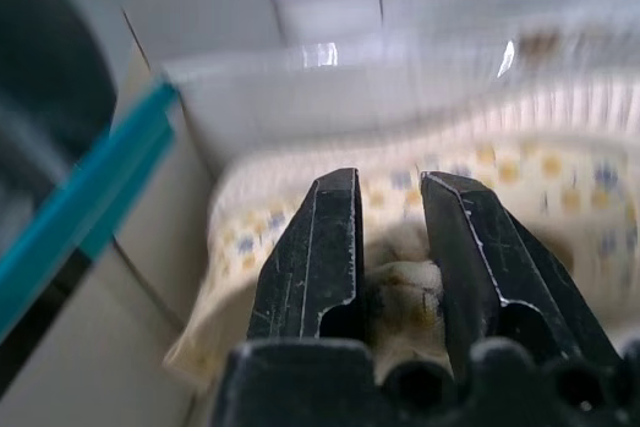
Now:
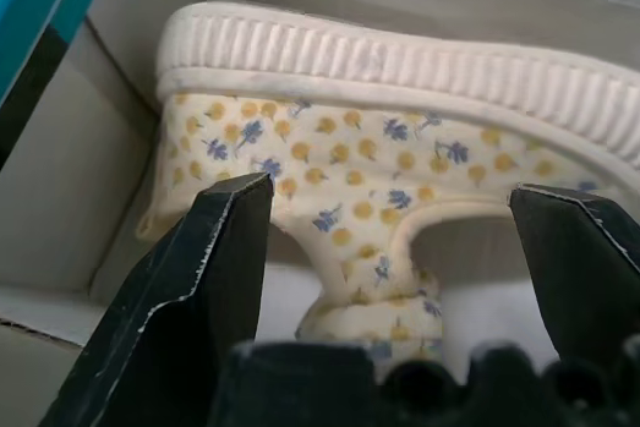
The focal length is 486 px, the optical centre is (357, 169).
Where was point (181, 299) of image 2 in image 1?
on the gripper
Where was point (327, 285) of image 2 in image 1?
out of view
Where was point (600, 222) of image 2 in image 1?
on the gripper
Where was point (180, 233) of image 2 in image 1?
on the gripper
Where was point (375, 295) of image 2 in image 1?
out of view
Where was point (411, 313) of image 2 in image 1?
out of view
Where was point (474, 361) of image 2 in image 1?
on the gripper
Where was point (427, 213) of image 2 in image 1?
out of view
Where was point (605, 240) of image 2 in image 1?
on the gripper
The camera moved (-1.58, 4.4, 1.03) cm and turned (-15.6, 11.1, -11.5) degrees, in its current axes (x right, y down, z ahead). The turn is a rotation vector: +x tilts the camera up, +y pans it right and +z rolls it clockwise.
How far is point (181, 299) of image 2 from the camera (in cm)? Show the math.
In image 1: it moves with the camera, so can't triangulate
Depth ~ 6.0 cm
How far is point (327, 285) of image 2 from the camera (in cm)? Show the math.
In image 1: out of view, so can't triangulate
Depth ~ 13.0 cm
